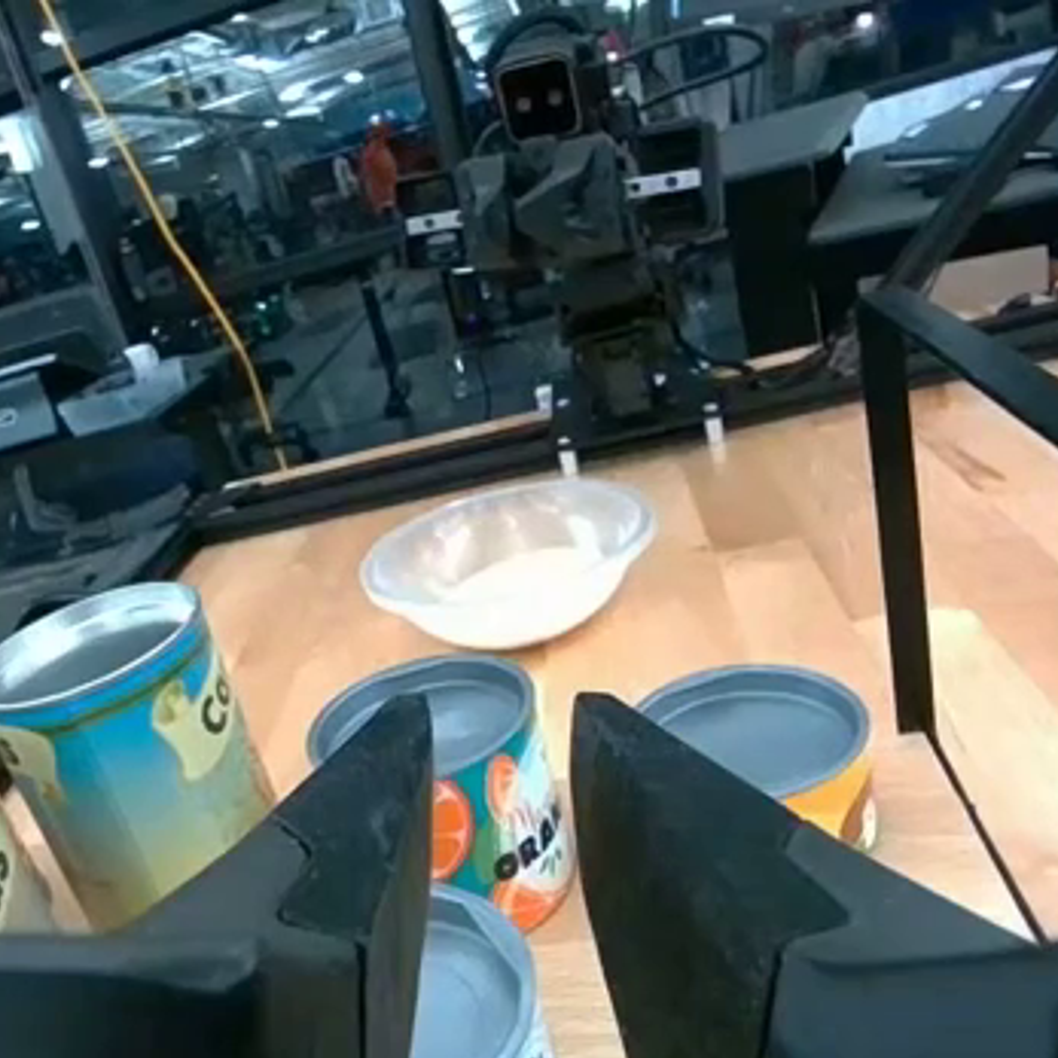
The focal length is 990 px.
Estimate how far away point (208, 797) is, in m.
0.285
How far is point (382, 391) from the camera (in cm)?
357.9
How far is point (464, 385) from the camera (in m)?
3.466
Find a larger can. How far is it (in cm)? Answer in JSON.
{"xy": [102, 690], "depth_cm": 26.2}
